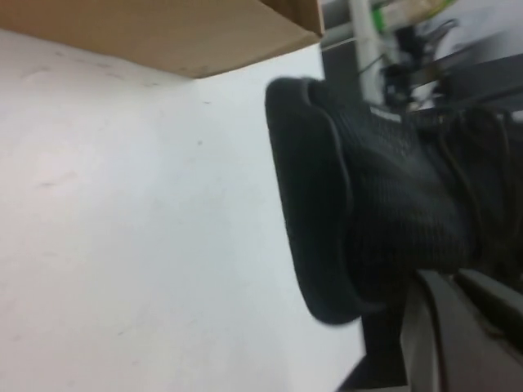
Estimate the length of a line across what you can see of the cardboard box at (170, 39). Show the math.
Physical size ≈ 20.1 cm
Opposite edges: (45, 39), (319, 39)
Size in the image = 319 - 45 = 274 px
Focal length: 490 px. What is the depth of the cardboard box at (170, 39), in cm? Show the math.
Depth = focal length * physical size / size in the image = 490 * 20.1 / 274 = 35.9 cm
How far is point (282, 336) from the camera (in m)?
0.551
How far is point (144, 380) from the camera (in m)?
0.347
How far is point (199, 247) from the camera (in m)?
0.430
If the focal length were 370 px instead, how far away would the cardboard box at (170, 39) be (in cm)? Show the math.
Depth = focal length * physical size / size in the image = 370 * 20.1 / 274 = 27.1 cm
